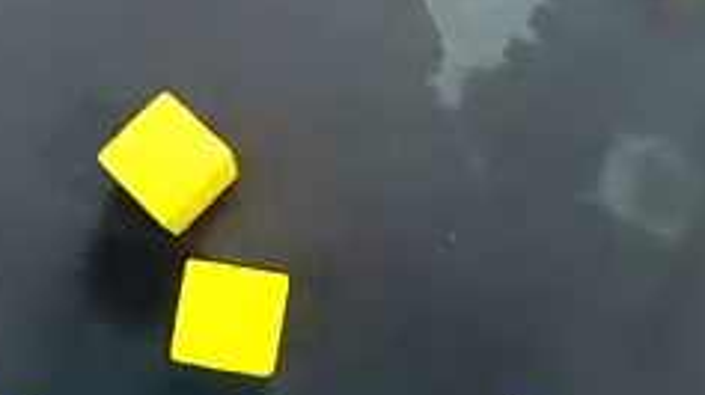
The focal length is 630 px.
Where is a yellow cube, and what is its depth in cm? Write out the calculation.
Position in the image: (171, 164)
Opposite edges: (133, 198), (203, 129)
Apparent size = √((203 - 133)² + (198 - 129)²) = 98 px
Actual size ≈ 2.9 cm
Depth = focal length · actual size / apparent size = 630 · 2.9 / 98 = 18.6 cm
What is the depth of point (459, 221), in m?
0.21
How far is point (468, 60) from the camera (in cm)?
22.0
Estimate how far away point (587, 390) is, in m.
0.20
